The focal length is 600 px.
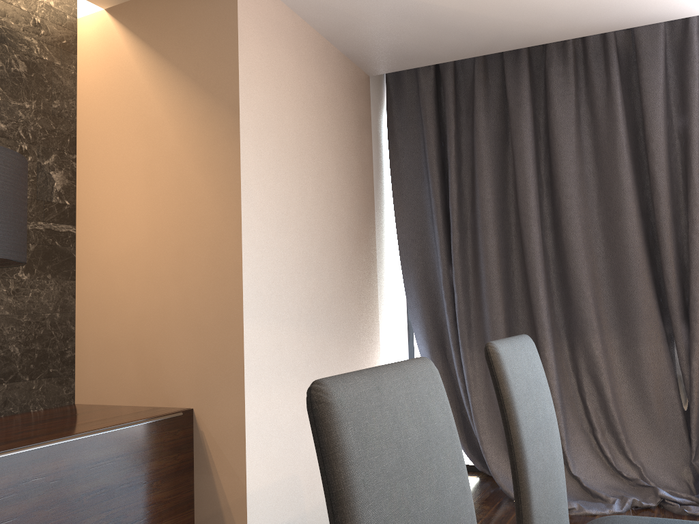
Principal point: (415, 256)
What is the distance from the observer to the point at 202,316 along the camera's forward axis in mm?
2433

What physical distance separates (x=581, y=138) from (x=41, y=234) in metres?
2.85

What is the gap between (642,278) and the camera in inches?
133

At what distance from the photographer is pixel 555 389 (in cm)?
333

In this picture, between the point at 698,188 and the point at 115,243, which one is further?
the point at 698,188

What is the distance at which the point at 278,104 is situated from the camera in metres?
2.70

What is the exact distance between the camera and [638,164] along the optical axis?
3.51 metres

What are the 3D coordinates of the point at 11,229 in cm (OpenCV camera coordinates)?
(-130, -9, 193)

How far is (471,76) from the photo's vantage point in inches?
150

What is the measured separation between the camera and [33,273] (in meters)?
2.58

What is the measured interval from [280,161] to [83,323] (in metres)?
1.16

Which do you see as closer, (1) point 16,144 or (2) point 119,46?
(1) point 16,144

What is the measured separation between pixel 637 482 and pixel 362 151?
236 centimetres

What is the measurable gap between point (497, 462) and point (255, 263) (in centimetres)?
180

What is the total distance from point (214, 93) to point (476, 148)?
169 centimetres

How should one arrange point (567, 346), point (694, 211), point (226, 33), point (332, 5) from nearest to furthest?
point (226, 33)
point (332, 5)
point (694, 211)
point (567, 346)

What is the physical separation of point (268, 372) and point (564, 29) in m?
2.31

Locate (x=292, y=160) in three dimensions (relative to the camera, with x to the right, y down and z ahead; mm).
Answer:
(-570, -442, 2783)

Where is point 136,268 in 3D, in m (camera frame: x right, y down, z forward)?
(-1.21, 0.05, 2.61)

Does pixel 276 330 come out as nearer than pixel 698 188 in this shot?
Yes

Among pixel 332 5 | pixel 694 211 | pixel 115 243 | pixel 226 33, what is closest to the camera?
pixel 226 33

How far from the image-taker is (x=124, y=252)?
2.64 meters

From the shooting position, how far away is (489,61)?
376cm
